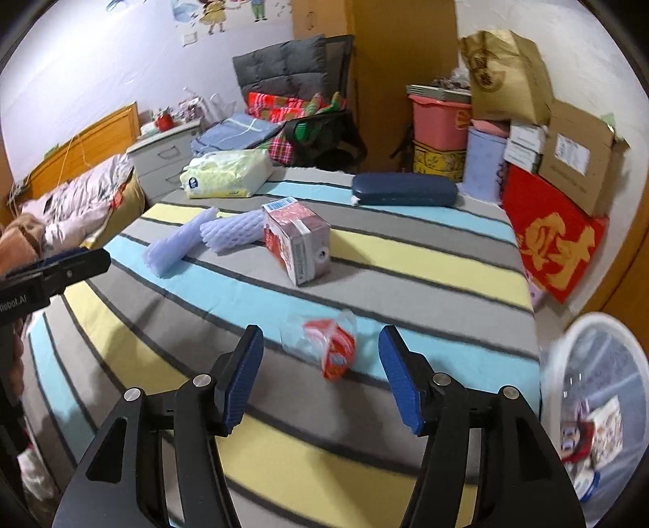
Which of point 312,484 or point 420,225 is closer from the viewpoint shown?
point 312,484

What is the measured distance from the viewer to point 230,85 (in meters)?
1.090

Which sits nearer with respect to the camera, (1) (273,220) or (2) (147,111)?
(1) (273,220)

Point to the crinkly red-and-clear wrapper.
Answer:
(325, 345)

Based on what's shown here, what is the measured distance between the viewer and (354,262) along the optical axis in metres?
0.231

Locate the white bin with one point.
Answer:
[600, 341]

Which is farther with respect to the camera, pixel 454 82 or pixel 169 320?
pixel 454 82

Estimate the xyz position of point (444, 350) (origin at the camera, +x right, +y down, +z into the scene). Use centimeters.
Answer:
(9.1, 5.8, 15.6)

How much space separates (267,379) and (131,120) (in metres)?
1.623

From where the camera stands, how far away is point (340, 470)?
0.352 ft

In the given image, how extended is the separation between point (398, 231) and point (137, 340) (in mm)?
286

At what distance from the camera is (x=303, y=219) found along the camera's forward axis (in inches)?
7.80

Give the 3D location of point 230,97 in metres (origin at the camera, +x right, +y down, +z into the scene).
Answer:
(-0.493, -0.967, 1.099)

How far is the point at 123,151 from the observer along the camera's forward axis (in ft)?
3.348

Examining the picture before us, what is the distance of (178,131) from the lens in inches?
34.49

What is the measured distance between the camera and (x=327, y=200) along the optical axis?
0.322m

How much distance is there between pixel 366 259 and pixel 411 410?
17.4cm

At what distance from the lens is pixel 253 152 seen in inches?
14.22

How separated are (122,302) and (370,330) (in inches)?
10.17
